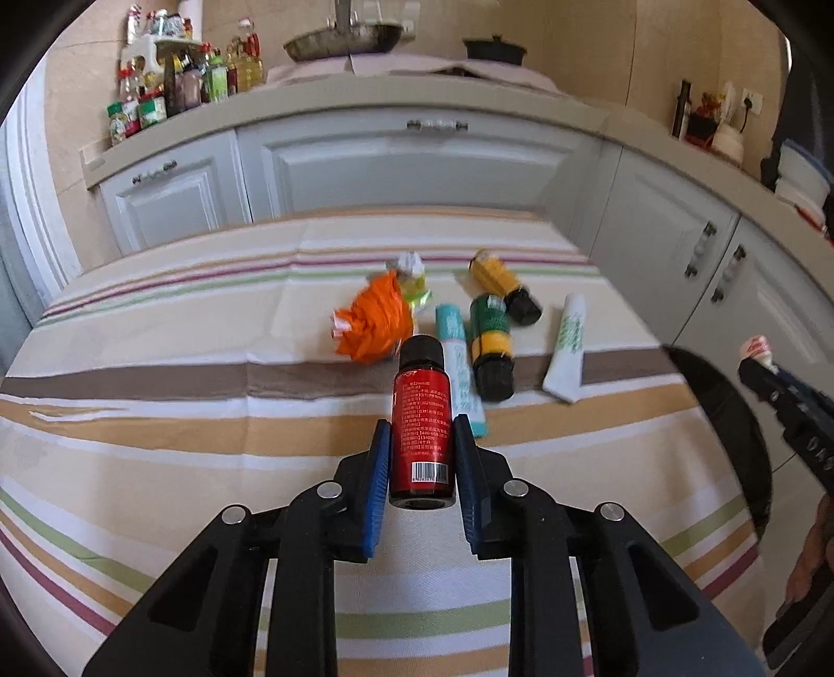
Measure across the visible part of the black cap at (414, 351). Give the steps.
True size ≈ 1.8 cm
Opposite edges: (399, 352), (442, 351)
Size in the image = √((442 − 399)² + (352 − 351)²) = 43 px
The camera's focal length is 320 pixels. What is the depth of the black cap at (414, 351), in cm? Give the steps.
Depth = focal length × true size ÷ size in the image = 320 × 1.8 ÷ 43 = 13.4 cm
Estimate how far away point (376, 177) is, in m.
0.582
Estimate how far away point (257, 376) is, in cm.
17.5
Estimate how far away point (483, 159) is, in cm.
58.6
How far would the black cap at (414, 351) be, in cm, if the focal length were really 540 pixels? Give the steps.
Depth = focal length × true size ÷ size in the image = 540 × 1.8 ÷ 43 = 22.6 cm
